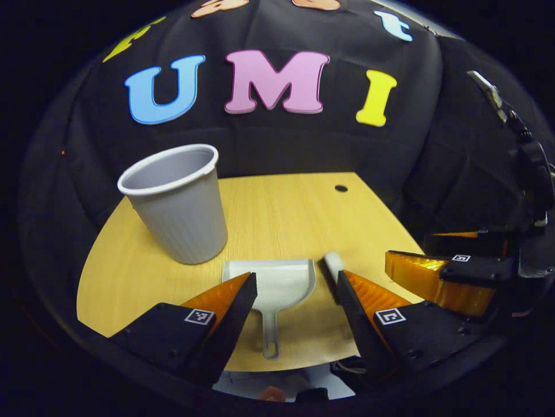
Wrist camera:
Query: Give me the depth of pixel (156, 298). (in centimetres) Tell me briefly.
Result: Maybe 24.3 centimetres.
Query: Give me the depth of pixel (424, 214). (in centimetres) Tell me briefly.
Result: Maybe 69.3 centimetres.
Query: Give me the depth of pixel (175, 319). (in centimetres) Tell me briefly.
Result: Maybe 6.7 centimetres.
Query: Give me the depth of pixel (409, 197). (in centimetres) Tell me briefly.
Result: Maybe 71.8 centimetres.
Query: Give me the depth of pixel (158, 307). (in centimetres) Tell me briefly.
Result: Maybe 7.4 centimetres.
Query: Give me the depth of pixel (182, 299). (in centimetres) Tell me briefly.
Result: Maybe 25.2 centimetres.
